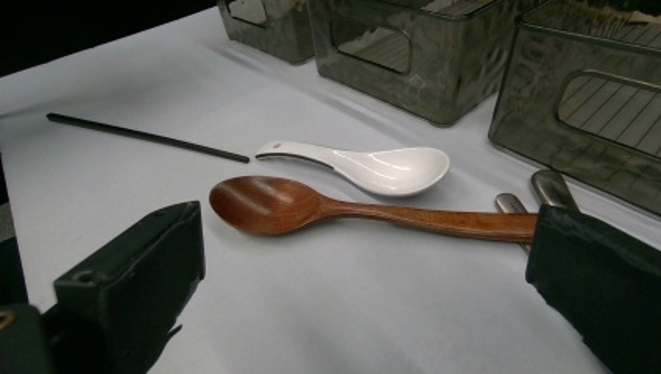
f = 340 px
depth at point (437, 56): 21.2 centimetres
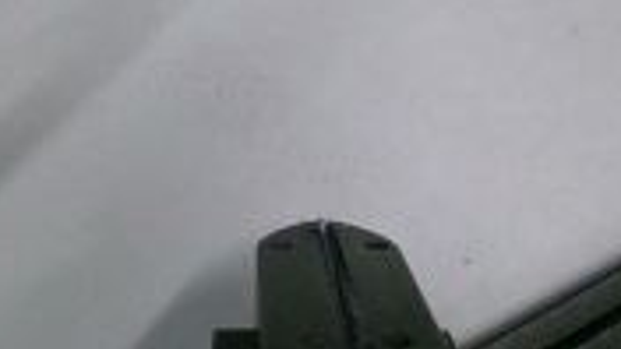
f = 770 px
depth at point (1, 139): 12.0 centimetres
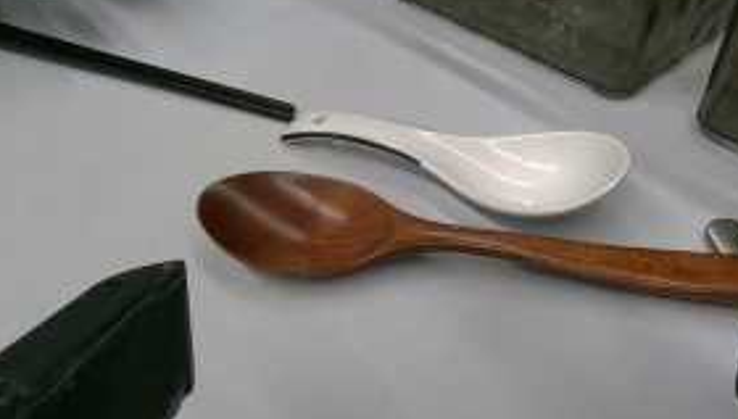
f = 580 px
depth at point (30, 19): 36.2 centimetres
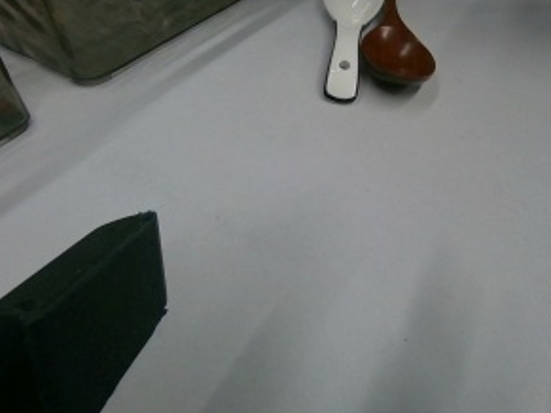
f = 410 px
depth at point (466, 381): 12.3 centimetres
